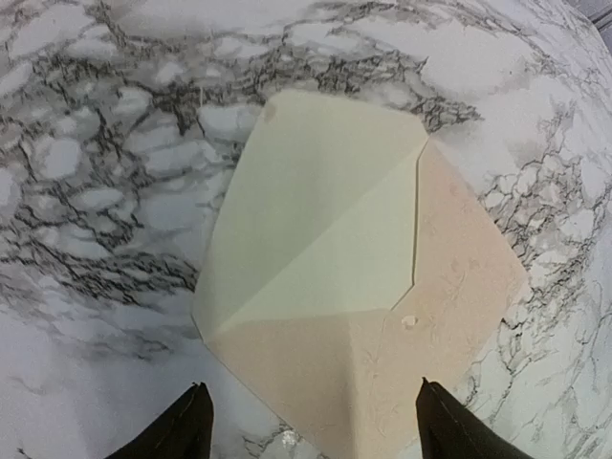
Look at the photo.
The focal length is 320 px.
L/R of the cream envelope w.r.t. gripper - Right.
end effector approach offset of the cream envelope - 66 mm.
gripper line to the cream envelope, vertical (wrist cam) - Up 7 mm.
